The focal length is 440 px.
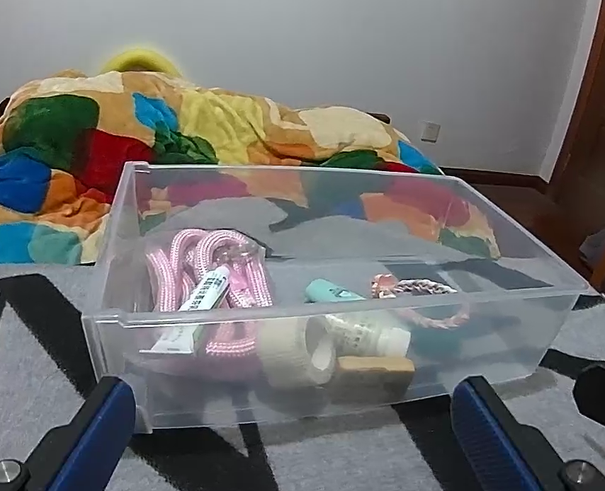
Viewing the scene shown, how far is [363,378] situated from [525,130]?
2384mm

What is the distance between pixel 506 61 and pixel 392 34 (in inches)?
26.20

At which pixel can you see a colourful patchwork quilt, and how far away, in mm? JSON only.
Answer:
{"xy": [67, 160], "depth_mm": 585}

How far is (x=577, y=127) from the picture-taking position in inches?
78.25

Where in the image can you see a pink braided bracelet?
[426, 294]

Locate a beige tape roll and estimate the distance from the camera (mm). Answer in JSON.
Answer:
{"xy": [301, 355], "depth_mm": 177}

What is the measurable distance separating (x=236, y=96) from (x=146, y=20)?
87.9 cm

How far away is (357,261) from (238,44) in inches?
57.46

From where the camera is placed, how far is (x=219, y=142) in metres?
0.801

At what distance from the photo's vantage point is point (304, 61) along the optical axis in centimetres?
164.9

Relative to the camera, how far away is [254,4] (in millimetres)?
1464

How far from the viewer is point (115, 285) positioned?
17.4 centimetres

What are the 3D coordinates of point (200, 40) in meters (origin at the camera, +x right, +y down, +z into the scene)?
(-0.379, -0.780, 1.491)

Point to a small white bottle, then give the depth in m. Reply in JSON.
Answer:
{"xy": [368, 338], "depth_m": 0.182}

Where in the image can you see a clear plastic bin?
[506,330]

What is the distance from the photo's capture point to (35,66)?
4.371 feet

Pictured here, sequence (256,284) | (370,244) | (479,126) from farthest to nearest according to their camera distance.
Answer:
(479,126) → (370,244) → (256,284)

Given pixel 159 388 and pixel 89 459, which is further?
pixel 159 388

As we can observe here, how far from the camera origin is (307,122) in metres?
0.862

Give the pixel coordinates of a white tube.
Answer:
[194,302]

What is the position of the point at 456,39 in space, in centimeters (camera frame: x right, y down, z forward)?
(70.1, -94.5, 174.0)

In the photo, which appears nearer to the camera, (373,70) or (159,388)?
(159,388)

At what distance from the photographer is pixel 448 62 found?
1.801 m
